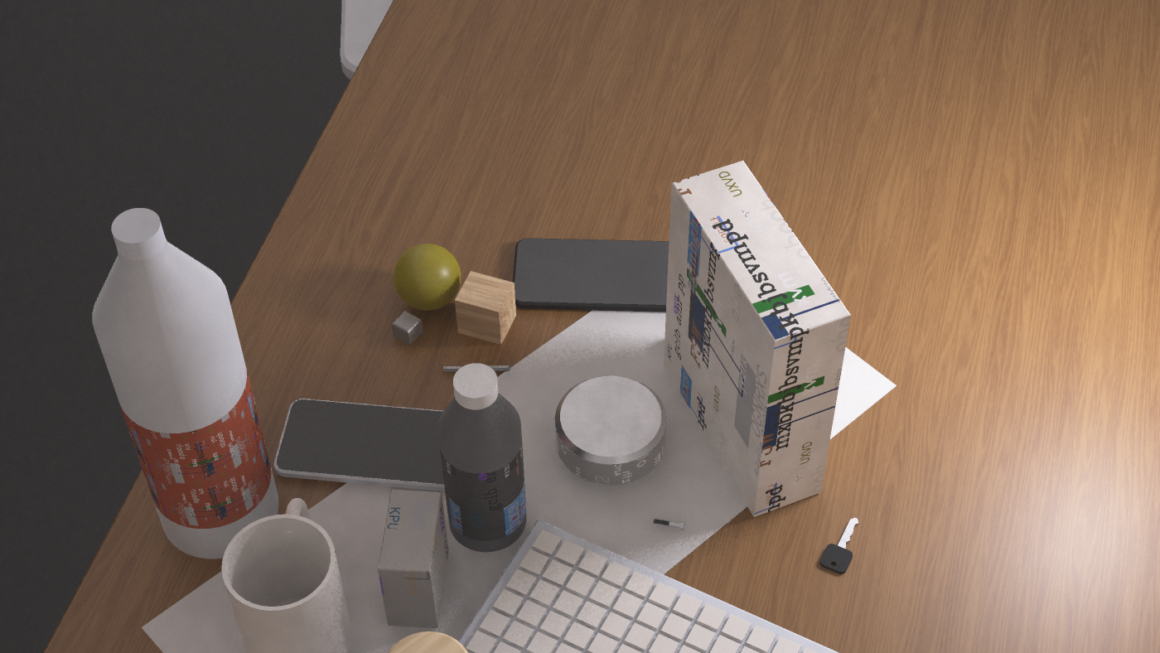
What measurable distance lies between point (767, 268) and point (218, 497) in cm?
41.7

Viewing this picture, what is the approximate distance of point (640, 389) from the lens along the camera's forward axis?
1339mm

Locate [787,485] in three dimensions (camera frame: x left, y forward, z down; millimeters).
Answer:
(-153, 1289, 117)

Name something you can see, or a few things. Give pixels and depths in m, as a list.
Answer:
- can (611, 429): 1.315 m
- key (839, 552): 1.282 m

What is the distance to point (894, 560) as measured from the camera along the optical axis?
128.0cm

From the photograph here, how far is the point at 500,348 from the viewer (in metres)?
1.41

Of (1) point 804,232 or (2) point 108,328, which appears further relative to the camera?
(1) point 804,232

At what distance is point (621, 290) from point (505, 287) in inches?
4.01

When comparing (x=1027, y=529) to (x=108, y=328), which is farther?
(x=1027, y=529)

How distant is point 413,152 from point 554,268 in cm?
19.6

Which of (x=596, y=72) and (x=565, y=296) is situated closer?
(x=565, y=296)

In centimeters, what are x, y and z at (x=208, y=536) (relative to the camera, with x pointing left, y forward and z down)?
(26.9, 126.4, 15.2)

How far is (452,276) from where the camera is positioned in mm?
1411

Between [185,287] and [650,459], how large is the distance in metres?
0.39

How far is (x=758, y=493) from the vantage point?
1281 millimetres

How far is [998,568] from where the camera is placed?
127.5 centimetres

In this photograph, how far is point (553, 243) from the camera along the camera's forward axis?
4.840 ft

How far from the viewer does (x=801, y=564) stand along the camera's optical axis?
50.35 inches
